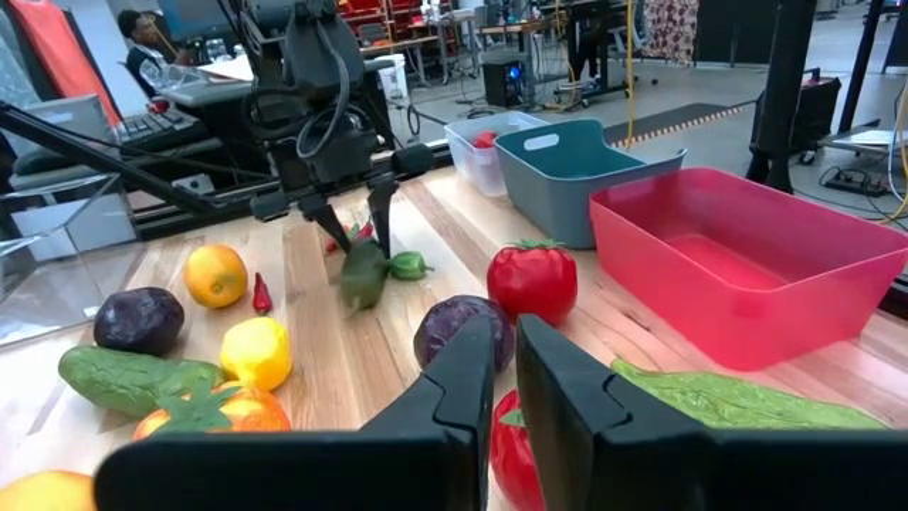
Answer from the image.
Input: To put a marker next to the orange-yellow tomato at x=253, y=410 on the side nearest the red tomato at x=531, y=277, should it go on the left or right of the orange-yellow tomato at x=253, y=410 in the photo?
Output: right
Input: If the red tomato at x=531, y=277 got shoved toward the orange-yellow tomato at x=253, y=410, would it move to the right from the camera's view?
Output: no
